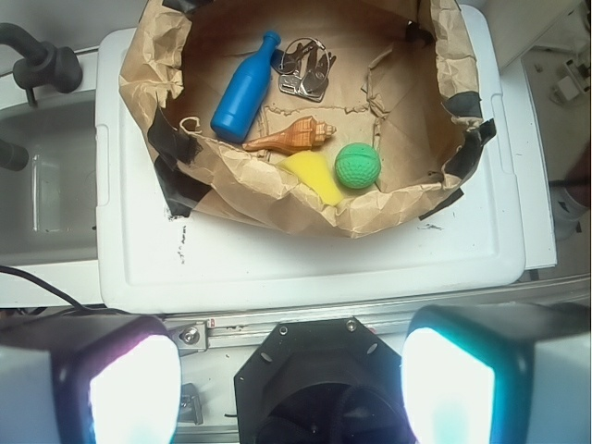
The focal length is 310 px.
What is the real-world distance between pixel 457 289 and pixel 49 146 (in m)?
0.457

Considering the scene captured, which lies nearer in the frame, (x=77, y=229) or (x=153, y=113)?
(x=153, y=113)

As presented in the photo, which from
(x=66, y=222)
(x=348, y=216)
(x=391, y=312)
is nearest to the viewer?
(x=348, y=216)

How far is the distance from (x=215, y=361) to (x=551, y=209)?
356 millimetres

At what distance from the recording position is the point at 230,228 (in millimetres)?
289

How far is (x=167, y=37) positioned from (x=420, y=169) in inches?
9.40

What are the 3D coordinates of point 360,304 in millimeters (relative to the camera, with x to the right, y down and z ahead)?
(72, 72, 279)

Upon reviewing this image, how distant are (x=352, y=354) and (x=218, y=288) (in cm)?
13.2

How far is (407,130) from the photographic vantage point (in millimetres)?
290

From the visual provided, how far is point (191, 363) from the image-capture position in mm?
281

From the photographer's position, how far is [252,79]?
0.892ft

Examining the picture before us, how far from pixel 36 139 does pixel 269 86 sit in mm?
276

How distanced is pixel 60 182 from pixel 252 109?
0.779 ft

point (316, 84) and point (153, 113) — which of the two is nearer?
point (153, 113)

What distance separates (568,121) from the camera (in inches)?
11.55

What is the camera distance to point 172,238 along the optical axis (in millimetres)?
290

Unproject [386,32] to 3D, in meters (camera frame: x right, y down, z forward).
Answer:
(0.104, -0.192, 0.290)

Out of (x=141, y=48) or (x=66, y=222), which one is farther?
(x=66, y=222)

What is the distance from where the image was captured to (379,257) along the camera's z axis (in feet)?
0.919

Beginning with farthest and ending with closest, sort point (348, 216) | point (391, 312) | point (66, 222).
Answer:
point (66, 222), point (391, 312), point (348, 216)

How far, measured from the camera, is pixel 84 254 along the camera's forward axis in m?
0.305

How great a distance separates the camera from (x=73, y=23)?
294mm

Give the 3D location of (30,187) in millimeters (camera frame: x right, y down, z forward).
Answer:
(-292, -46, 333)
